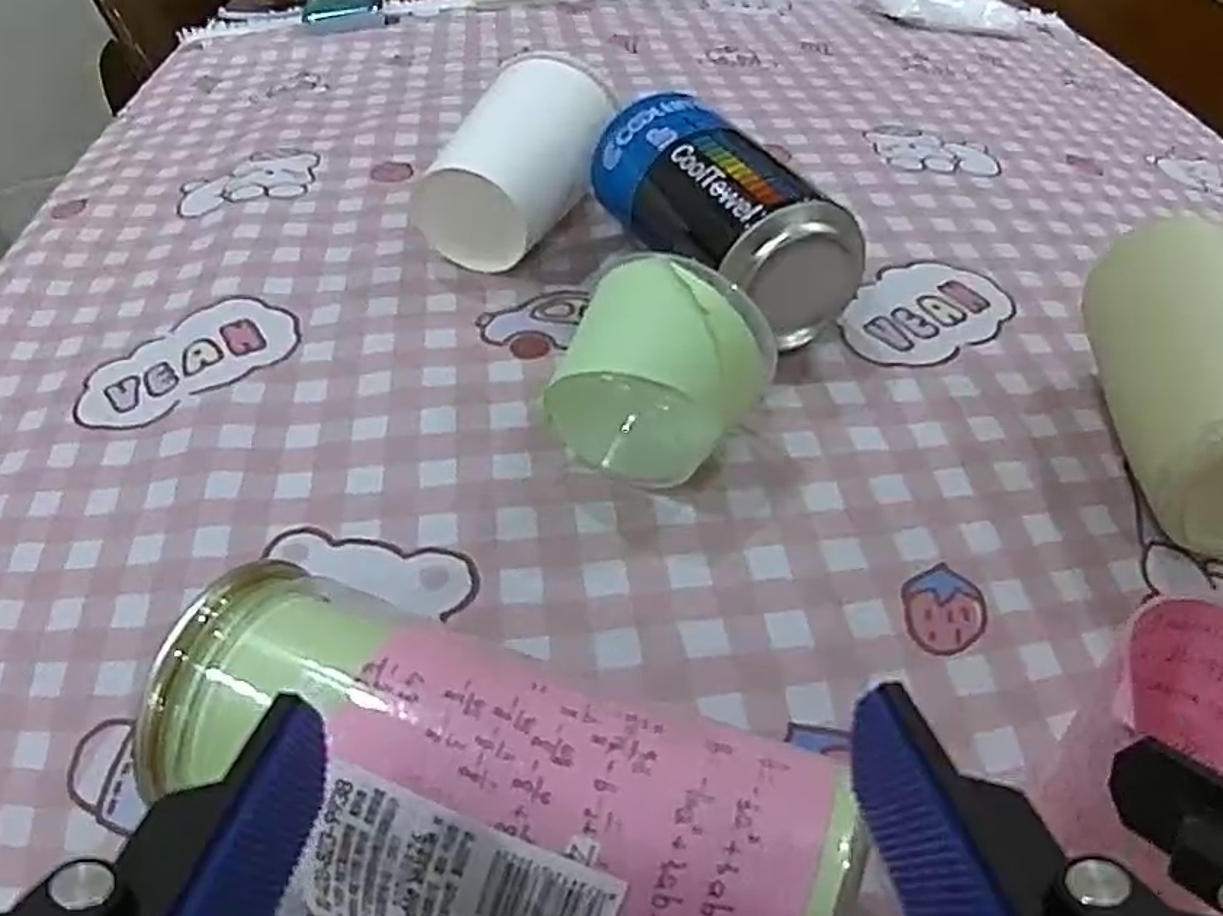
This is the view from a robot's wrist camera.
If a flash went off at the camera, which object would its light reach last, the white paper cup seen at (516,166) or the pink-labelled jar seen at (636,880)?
the white paper cup
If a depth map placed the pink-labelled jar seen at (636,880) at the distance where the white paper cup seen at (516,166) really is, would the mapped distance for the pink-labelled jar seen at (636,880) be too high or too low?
too high
